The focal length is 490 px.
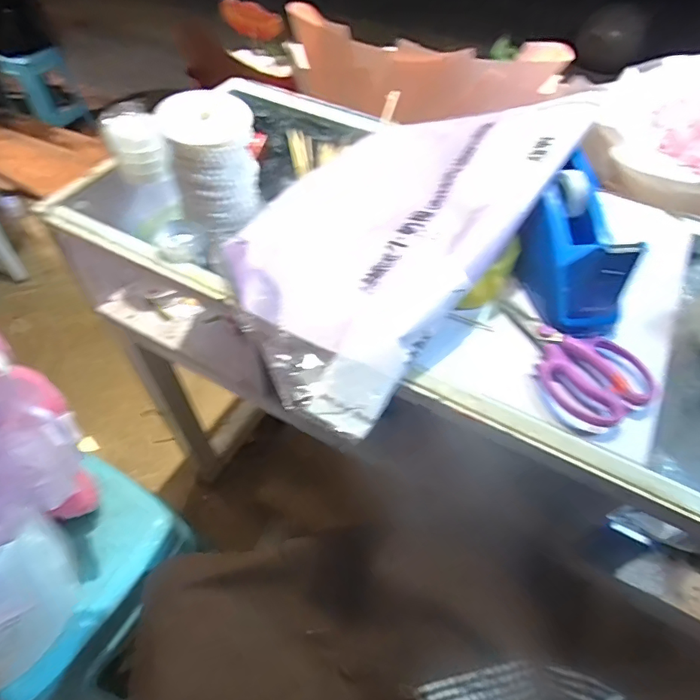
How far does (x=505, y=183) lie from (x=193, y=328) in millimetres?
447

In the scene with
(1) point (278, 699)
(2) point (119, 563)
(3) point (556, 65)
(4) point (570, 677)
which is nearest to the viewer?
(4) point (570, 677)

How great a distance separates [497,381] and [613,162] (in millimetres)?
521

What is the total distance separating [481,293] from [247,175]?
289mm

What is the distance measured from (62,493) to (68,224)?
311 mm

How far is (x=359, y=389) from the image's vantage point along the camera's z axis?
41.6 centimetres

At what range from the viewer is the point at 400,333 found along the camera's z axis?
0.436m

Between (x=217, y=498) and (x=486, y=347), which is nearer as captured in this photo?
(x=486, y=347)

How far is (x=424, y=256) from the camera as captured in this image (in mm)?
474

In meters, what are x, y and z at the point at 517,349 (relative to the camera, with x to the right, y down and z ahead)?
(0.168, 0.000, 0.495)

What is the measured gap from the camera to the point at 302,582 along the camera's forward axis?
21.34 inches

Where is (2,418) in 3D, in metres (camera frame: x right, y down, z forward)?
(-0.320, 0.063, 0.454)

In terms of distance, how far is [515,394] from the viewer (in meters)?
0.500

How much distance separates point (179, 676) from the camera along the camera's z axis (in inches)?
18.64

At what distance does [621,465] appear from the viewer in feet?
1.334

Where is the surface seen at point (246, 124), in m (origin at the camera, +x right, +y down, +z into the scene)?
(-0.108, -0.235, 0.513)

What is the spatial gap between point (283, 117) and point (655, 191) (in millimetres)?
596

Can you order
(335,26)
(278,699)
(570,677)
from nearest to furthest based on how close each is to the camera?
1. (570,677)
2. (278,699)
3. (335,26)

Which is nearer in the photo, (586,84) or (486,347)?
(486,347)

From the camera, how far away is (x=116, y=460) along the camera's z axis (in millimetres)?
1262

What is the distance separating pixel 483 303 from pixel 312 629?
15.46 inches

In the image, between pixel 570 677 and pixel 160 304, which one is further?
pixel 160 304

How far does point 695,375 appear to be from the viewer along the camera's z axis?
1.586 feet
